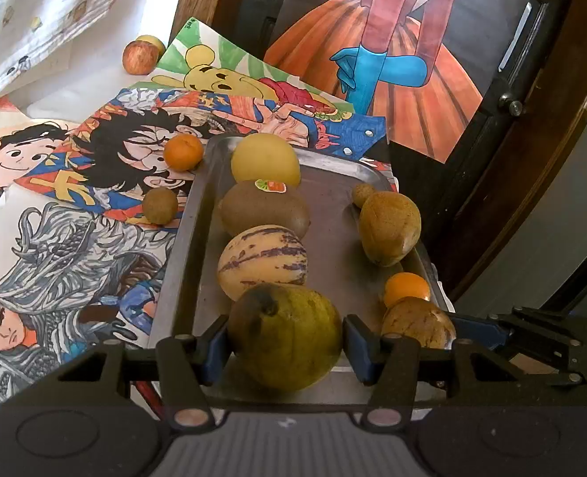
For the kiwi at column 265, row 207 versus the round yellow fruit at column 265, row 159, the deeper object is the round yellow fruit.
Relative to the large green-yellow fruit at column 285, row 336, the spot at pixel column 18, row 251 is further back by 4 centimetres.
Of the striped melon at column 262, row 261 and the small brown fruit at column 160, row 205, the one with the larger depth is the small brown fruit.
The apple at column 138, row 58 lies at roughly 42 centimetres from the camera.
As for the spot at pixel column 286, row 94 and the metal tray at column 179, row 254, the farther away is the spot at pixel column 286, row 94.
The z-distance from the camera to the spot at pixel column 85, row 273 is 17 centimetres.
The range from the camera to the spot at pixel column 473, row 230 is 89 centimetres.
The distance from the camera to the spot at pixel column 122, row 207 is 22 centimetres.
